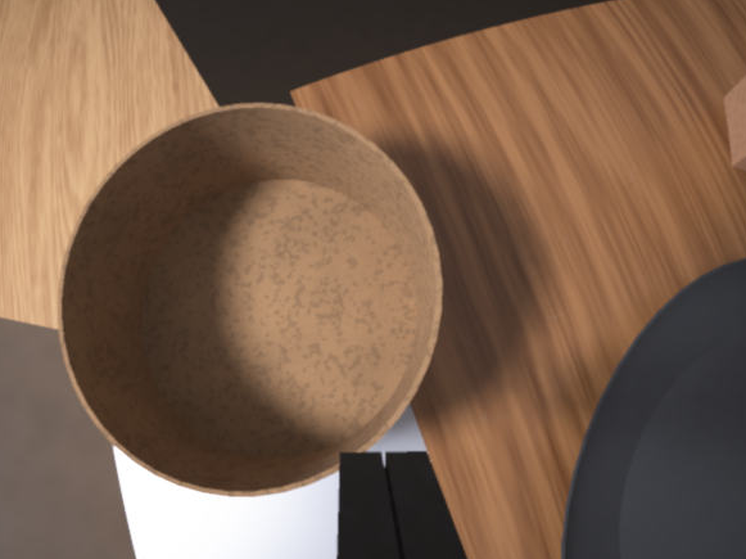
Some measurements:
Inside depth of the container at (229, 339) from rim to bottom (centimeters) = 6
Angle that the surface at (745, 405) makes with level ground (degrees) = 0
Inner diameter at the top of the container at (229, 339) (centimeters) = 13
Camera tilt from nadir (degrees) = 12
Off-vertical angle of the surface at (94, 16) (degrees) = 90
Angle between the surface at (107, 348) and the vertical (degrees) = 2
